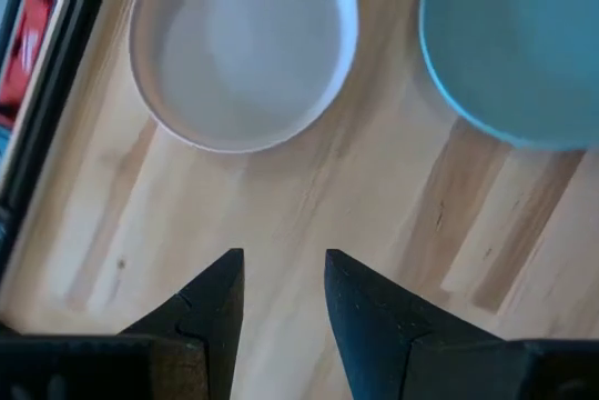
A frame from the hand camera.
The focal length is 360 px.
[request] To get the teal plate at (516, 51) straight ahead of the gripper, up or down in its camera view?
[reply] up
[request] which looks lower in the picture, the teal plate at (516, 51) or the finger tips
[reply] the finger tips
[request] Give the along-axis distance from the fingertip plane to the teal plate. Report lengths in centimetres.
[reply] 18.3 centimeters
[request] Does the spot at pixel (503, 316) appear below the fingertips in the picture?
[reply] yes
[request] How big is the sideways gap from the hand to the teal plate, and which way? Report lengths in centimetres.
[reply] right: 17.7 centimeters
